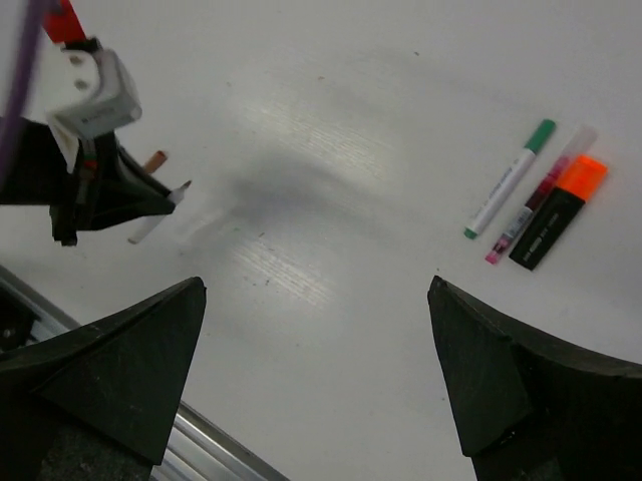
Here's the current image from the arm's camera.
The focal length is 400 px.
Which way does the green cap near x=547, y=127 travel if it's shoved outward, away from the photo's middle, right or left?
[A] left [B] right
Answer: [B] right
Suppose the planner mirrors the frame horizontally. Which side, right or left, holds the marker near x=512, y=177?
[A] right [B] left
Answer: [B] left
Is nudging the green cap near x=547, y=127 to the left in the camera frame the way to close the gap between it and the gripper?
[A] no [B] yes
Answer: [B] yes
